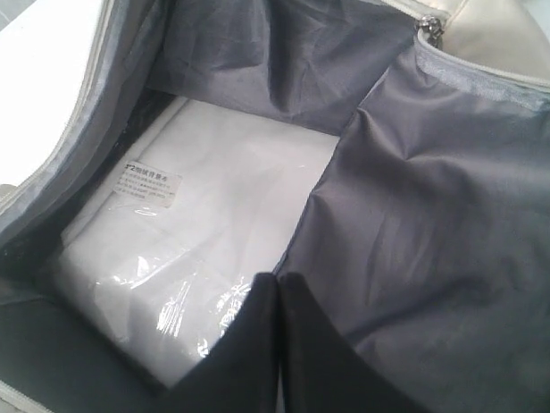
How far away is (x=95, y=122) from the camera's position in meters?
0.303

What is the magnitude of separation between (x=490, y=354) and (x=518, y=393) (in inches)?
0.97

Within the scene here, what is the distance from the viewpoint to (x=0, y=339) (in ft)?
0.892

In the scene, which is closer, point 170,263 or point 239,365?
point 239,365

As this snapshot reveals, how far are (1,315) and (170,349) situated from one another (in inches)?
4.62

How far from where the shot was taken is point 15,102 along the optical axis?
0.547 metres

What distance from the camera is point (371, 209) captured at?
30.9 cm

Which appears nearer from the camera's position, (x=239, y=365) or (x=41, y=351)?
(x=239, y=365)

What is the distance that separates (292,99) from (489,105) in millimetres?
137

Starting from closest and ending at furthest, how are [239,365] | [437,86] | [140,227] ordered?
[239,365], [437,86], [140,227]

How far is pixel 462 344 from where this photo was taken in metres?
0.274

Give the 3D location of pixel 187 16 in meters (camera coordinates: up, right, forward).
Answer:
(0.149, -0.069, 0.341)

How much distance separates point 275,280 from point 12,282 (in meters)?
0.316

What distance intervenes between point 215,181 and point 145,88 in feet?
0.322

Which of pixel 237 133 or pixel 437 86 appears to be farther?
pixel 237 133

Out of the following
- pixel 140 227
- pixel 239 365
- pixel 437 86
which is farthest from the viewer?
pixel 140 227

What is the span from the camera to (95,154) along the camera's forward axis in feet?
1.099

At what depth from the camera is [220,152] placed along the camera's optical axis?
0.372 metres

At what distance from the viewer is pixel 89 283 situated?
0.346 m

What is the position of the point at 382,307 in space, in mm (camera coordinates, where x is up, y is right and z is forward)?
(-65, 69, 289)

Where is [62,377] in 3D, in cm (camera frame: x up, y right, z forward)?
(-10.3, -12.7, 27.1)

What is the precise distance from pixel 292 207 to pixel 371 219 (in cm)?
6.4

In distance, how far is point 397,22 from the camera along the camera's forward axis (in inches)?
10.87
